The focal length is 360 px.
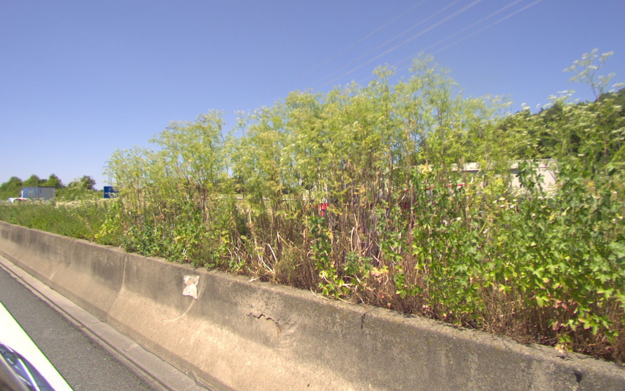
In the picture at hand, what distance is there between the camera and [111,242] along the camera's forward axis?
17.1ft

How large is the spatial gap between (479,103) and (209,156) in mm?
2643

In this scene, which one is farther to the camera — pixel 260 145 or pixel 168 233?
pixel 168 233

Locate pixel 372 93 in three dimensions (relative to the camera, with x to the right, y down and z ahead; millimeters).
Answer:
(483, -789, 2861)

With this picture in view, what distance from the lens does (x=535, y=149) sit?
8.43 ft

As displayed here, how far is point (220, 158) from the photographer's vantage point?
12.6ft

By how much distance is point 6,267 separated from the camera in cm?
831

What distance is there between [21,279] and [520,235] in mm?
8573

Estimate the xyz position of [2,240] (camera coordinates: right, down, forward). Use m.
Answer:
(-9.31, 1.30, 10.73)

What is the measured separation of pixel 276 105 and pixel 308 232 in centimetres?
137

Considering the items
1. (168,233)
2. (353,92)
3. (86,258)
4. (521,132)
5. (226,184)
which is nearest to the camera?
(521,132)

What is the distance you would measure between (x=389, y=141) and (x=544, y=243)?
134 centimetres

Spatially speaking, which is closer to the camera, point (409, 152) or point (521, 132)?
point (521, 132)

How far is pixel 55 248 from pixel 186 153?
476cm

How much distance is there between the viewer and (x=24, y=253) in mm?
8376

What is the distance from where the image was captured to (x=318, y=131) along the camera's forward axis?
348 centimetres

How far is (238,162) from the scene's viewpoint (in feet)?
11.2

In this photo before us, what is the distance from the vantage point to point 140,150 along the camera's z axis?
5.23 m

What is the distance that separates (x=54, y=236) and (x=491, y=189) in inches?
304

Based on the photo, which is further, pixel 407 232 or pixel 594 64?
pixel 407 232

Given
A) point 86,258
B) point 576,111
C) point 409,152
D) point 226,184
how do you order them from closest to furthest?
point 576,111, point 409,152, point 226,184, point 86,258

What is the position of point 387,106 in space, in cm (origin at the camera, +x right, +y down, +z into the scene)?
(65, -75, 313)

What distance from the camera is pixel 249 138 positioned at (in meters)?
3.50
